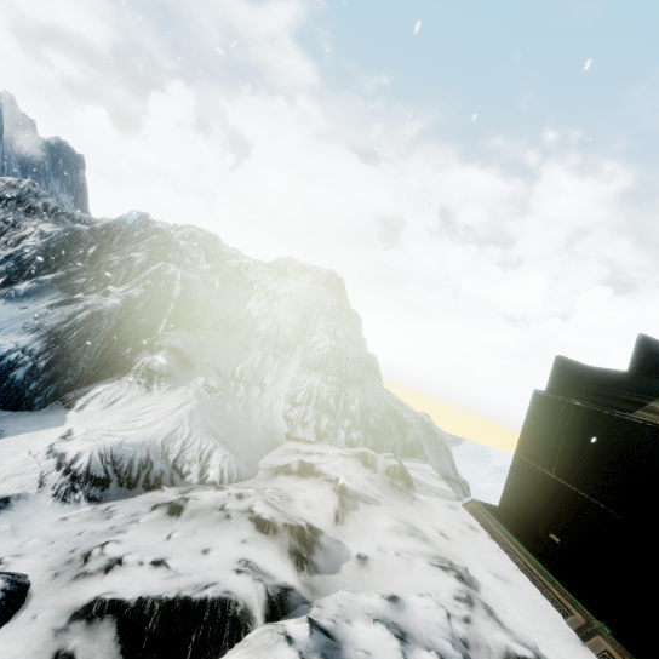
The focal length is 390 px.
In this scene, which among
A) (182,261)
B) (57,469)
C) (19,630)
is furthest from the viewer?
(182,261)

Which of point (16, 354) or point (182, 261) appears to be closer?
point (16, 354)

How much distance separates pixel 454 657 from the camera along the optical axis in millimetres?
3906

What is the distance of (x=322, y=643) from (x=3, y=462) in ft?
18.3

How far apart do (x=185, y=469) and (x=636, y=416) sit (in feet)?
24.9

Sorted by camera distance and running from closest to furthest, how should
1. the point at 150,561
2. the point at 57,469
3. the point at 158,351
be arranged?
1. the point at 150,561
2. the point at 57,469
3. the point at 158,351

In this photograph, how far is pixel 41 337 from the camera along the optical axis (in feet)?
28.8

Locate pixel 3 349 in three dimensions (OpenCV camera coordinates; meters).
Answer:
(-6.57, 0.38, 8.14)

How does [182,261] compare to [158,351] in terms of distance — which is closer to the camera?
[158,351]

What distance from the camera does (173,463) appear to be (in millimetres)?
6986

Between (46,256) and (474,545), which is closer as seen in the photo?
(474,545)

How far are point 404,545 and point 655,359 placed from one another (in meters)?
7.52

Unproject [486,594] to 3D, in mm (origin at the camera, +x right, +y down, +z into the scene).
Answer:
(2099, 3514, 5281)

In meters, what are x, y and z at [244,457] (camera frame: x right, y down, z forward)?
(-1.75, 2.62, 8.24)

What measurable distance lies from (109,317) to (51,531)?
17.8 ft

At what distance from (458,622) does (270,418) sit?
6.25m

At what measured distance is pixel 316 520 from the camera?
5773mm

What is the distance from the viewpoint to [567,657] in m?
4.50

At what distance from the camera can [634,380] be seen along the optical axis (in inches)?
286

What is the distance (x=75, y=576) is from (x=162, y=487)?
2.26 meters

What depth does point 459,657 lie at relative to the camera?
12.9 feet

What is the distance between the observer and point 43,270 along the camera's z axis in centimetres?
1092

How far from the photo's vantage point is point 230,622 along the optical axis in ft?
11.8
